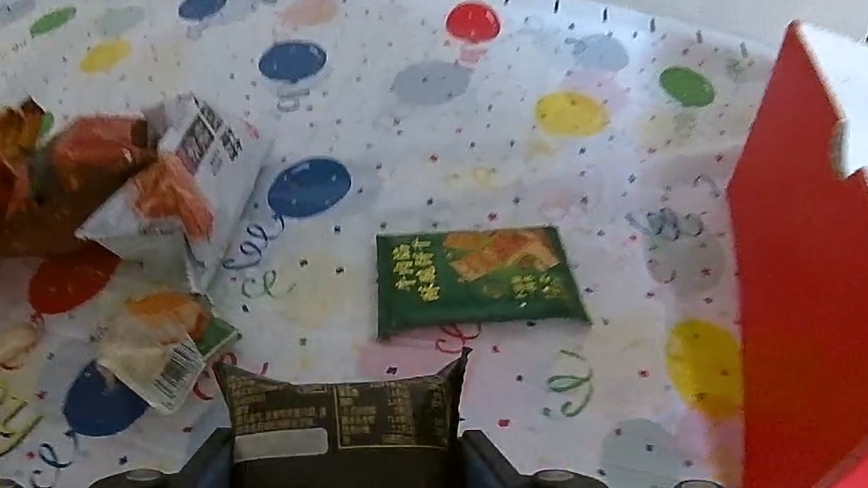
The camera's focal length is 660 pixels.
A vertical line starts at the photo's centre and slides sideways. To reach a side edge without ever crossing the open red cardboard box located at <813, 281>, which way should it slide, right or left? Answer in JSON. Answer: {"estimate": "left"}
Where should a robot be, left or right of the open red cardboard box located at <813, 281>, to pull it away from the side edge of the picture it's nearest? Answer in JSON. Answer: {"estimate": "left"}
